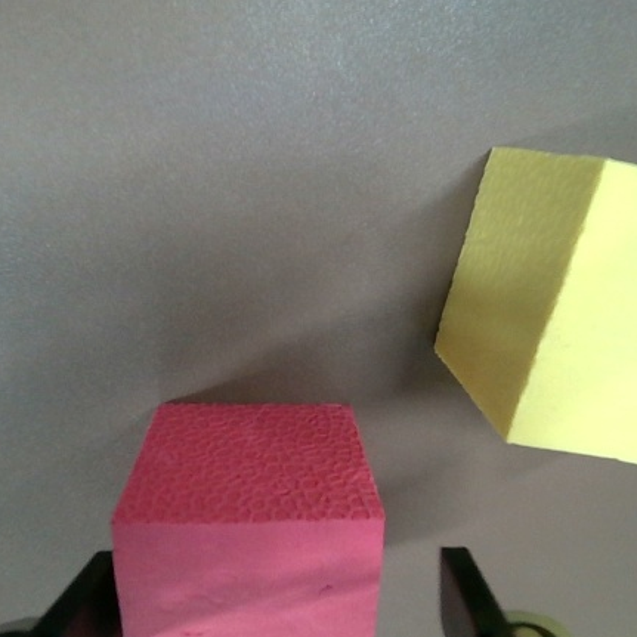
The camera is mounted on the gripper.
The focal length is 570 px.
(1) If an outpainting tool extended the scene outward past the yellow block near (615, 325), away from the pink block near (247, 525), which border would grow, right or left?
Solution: right
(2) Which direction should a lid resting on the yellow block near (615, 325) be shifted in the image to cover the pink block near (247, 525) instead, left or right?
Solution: left
